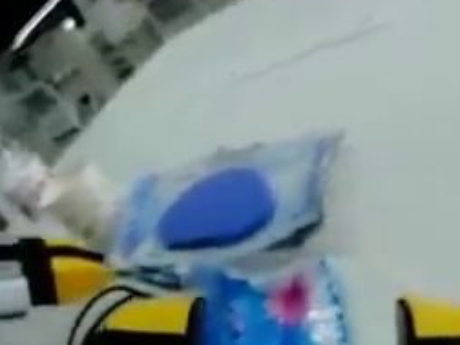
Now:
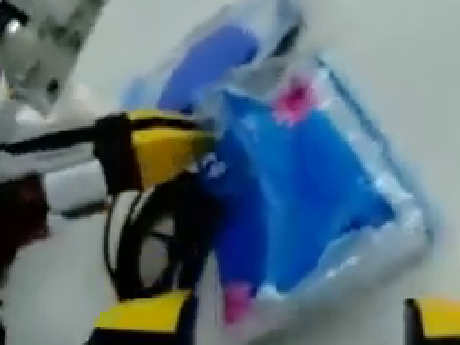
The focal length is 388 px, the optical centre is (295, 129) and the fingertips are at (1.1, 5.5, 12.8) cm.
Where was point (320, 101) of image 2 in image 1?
[314, 308]
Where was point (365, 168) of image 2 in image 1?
out of view
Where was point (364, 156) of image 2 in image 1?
out of view
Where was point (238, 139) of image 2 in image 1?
[219, 331]
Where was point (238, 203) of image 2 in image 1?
out of view
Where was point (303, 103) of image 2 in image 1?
[299, 305]
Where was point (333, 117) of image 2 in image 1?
[318, 338]
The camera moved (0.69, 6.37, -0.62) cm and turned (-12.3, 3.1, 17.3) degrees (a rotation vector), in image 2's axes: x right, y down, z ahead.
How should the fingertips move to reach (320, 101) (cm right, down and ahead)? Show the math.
In image 1: (314, 308)
Lens distortion: too large to triangulate
Estimated depth ≈ 19.9 cm
Right of the camera = (x - centre x) × depth / focal length = (320 - 295) × 19.9 / 388 = 1.3 cm
Down from the camera = (y - centre y) × depth / focal length = (101 - 129) × 19.9 / 388 = -1.4 cm
From the fingertips = (right, down, depth) - fingertips = (1.3, -1.4, 19.9) - (1.1, 5.5, 12.8) = (0.2, -6.9, 7.1) cm
Between the fingers? no
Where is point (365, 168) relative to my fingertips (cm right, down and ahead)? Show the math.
In image 1: out of view, so can't triangulate
Estimated depth ≈ 15.9 cm
Right of the camera = (x - centre x) × depth / focal length = (365 - 295) × 15.9 / 388 = 2.9 cm
Down from the camera = (y - centre y) × depth / focal length = (168 - 129) × 15.9 / 388 = 1.6 cm
From the fingertips = (right, down, depth) - fingertips = (2.9, 1.6, 15.9) - (1.1, 5.5, 12.8) = (1.8, -3.9, 3.1) cm
Between the fingers? no
